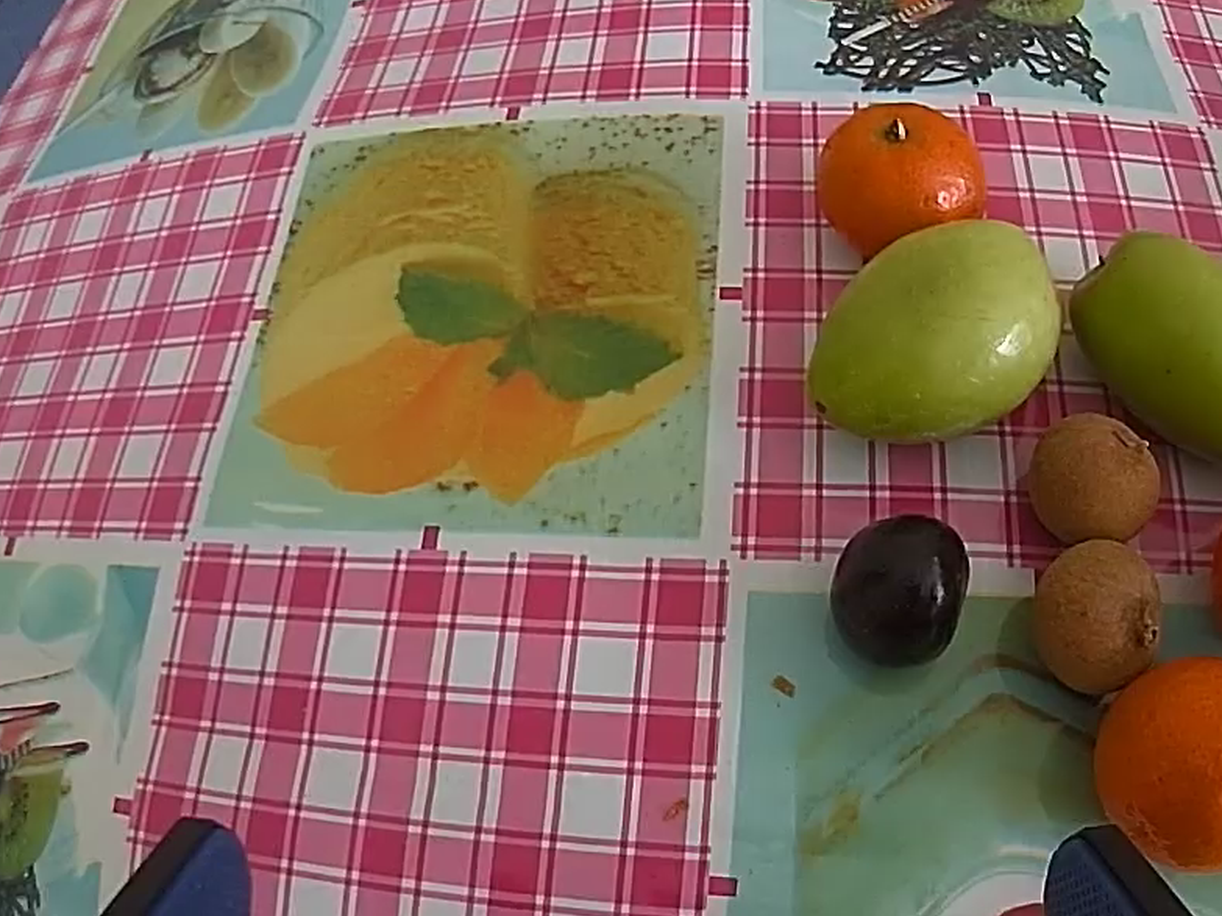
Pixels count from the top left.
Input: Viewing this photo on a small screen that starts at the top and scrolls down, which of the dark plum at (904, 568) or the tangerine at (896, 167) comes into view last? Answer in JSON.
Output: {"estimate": "the dark plum"}
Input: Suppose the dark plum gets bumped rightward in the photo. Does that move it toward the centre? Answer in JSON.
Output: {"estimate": "no"}
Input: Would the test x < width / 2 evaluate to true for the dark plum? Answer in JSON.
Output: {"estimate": "no"}
